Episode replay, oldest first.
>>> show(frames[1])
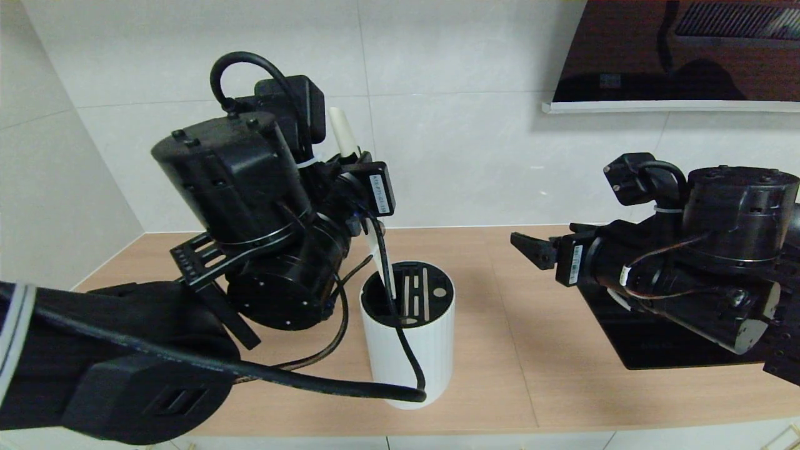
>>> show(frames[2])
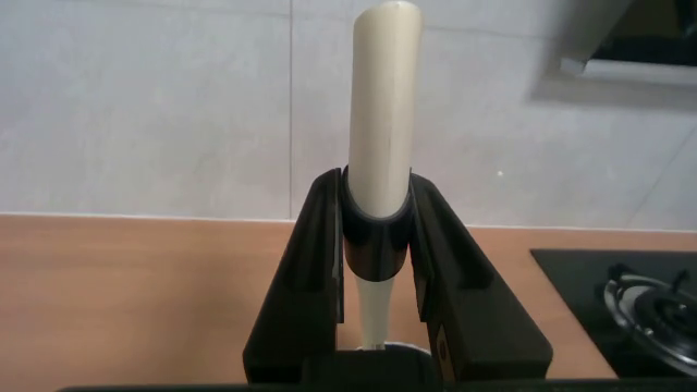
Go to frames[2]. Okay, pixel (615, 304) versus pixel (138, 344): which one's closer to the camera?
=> Pixel (138, 344)
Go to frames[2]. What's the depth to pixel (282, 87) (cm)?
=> 62.3 cm
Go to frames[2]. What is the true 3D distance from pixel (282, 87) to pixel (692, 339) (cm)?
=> 81.7 cm
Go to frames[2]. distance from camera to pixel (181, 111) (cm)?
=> 63.6 cm
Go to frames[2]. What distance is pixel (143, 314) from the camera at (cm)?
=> 52.6 cm
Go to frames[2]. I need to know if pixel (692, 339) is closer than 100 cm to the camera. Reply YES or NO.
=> YES
